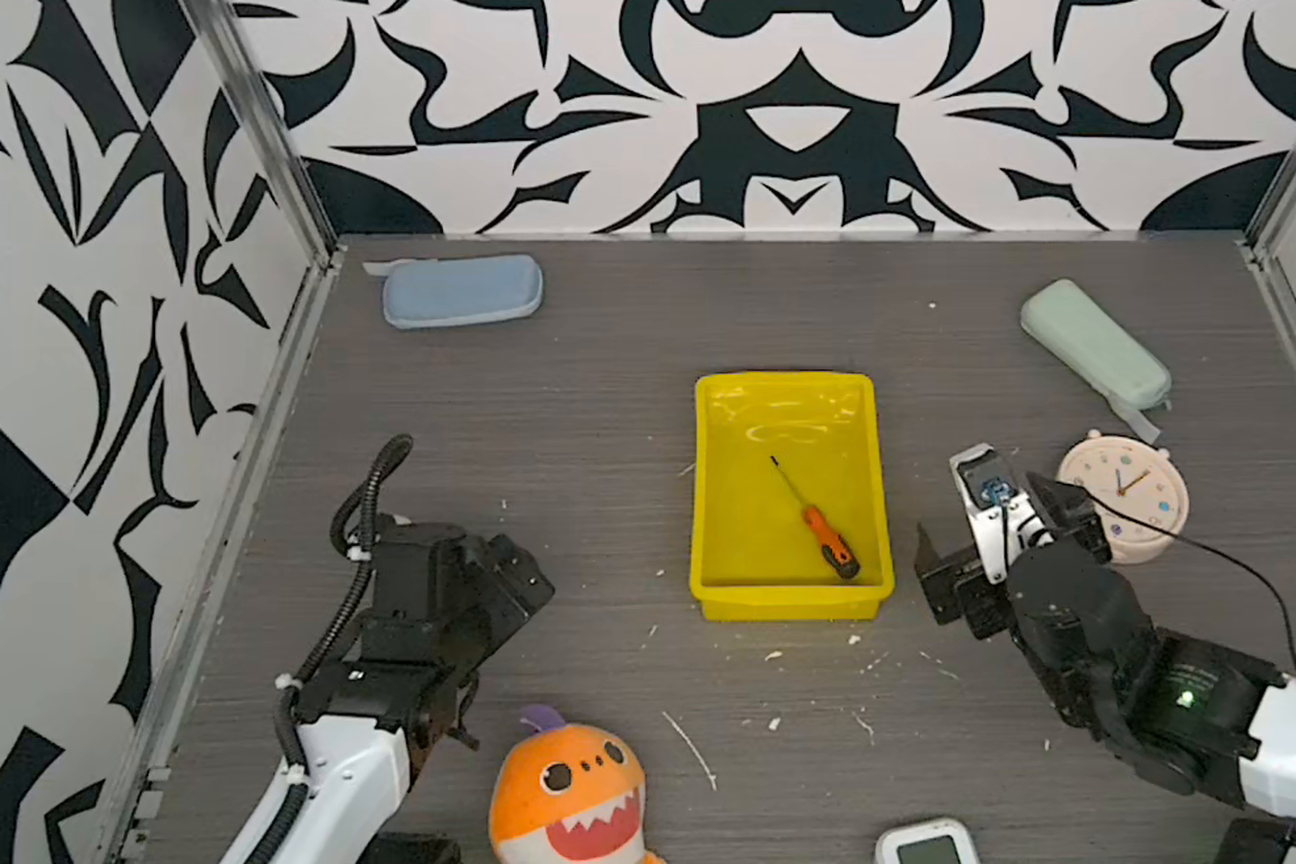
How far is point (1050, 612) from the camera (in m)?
0.580
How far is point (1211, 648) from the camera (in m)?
0.595
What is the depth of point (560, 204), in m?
1.245
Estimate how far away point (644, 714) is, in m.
0.870
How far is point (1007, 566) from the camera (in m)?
0.610
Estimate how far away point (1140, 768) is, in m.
0.584
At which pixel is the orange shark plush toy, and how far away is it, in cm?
(567, 802), 74.5 cm
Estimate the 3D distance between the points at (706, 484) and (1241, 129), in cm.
75.5
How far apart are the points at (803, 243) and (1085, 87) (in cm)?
38.2
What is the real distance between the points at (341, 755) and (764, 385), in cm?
57.0
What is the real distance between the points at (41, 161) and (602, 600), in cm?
60.1
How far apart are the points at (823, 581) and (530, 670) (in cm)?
27.9
